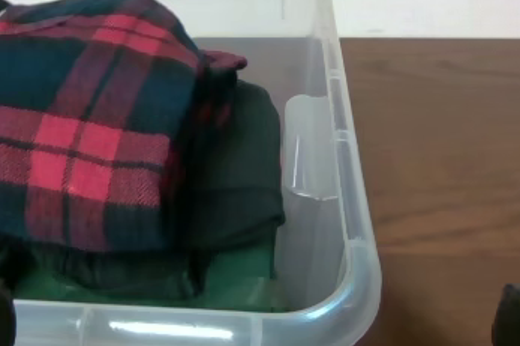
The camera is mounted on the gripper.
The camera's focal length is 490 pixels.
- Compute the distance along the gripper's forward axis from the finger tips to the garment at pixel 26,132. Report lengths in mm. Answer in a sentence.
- Along where the gripper points, the separation between its tips and the garment at pixel 26,132 is 86 mm.
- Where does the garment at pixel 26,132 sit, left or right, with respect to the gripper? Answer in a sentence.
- With the gripper as reference, the garment at pixel 26,132 sits to the left.
